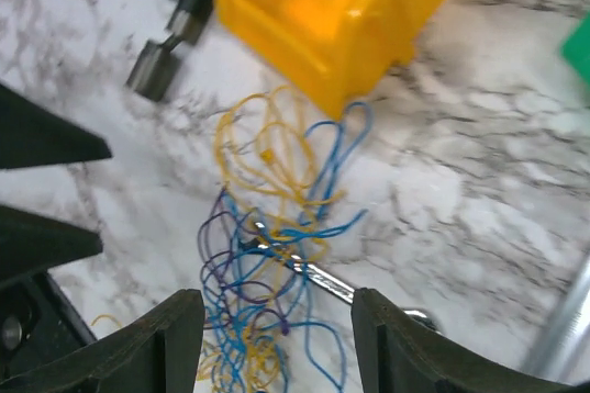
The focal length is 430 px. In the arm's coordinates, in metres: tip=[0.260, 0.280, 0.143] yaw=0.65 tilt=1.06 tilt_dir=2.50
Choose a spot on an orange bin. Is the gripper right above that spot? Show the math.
Orange bin: pixel (348, 43)
Spot straight below the gripper: (375, 294)
Gap right in the image ≈ 0.010 m, after correcting for the viewing angle (in raw pixels, the point is left of the landing spot)
Gap up in the image ≈ 0.122 m
Image right, in the arm's axes = (cos(yaw), sin(yaw)) = (cos(0.65), sin(0.65)) = (0.796, 0.605)
Image up, in the arm's axes = (-sin(yaw), cos(yaw)) = (-0.605, 0.796)
Move = gap right × image right + gap up × image up = 0.010 × (0.796, 0.605) + 0.122 × (-0.605, 0.796) = (-0.066, 0.103) m
Target = tip + move = (0.260, 0.280) + (-0.066, 0.103) = (0.194, 0.383) m
Distance to move = √((-0.066)² + 0.103²) = 0.122 m
Lined up (within 0.02 m)? 0.122 ≥ 0.02, so no
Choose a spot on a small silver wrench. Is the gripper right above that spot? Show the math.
Small silver wrench: pixel (556, 352)
Spot straight below the gripper: (375, 294)
Gap right in the image ≈ 0.093 m
Gap up in the image ≈ -0.029 m
Image right, in the arm's axes = (cos(yaw), sin(yaw)) = (cos(0.65), sin(0.65)) = (0.796, 0.605)
Image up, in the arm's axes = (-sin(yaw), cos(yaw)) = (-0.605, 0.796)
Move = gap right × image right + gap up × image up = 0.093 × (0.796, 0.605) + (-0.029) × (-0.605, 0.796) = (0.092, 0.033) m
Target = tip + move = (0.260, 0.280) + (0.092, 0.033) = (0.352, 0.313) m
Distance to move = √(0.092² + 0.033²) = 0.098 m
Lined up (within 0.02 m)? 0.098 ≥ 0.02, so no
